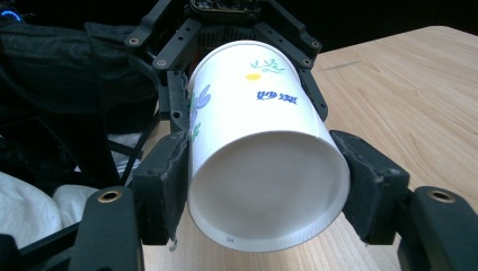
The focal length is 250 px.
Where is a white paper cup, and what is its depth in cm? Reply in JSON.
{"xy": [267, 193], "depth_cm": 7.9}
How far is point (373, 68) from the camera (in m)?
0.42
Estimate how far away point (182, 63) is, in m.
0.15
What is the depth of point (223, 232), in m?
0.08
